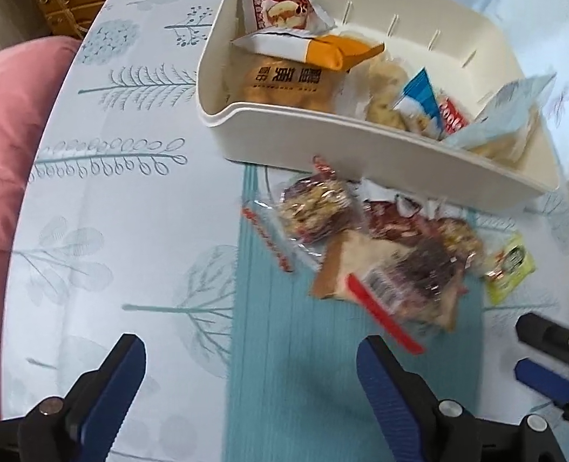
Question: Would you say the spot at pixel (1, 91) is behind the spot at pixel (302, 346), depth-wise, from the camera's view? (yes/no)
Answer: Yes

Question: Would you say the table cloth located at (142, 223) is behind the spot at pixel (147, 29), depth-wise, from the camera's view? (yes/no)
Answer: No

Question: Would you say the spot at pixel (397, 208) is behind the spot at pixel (135, 431), depth-wise, from the camera's view? (yes/no)
Answer: Yes

Question: Need depth of the white bin located at (358, 158) from the camera. A rough figure will do. Don't use digits.
Answer: Twenty-four centimetres

Question: If I'm looking through this camera, how far away is the spot at pixel (106, 263)? A rough figure will do. Don't use digits.
Answer: Twenty-three centimetres

Question: Checking: how far is the spot at pixel (486, 277) from my camera right now? A rough figure will do. Don't use digits.
Answer: Twenty-seven centimetres

Question: What's the distance between the spot at pixel (135, 431) and the table cloth located at (142, 223)? A rough figure will do. Don't use digits.
Answer: Sixteen centimetres

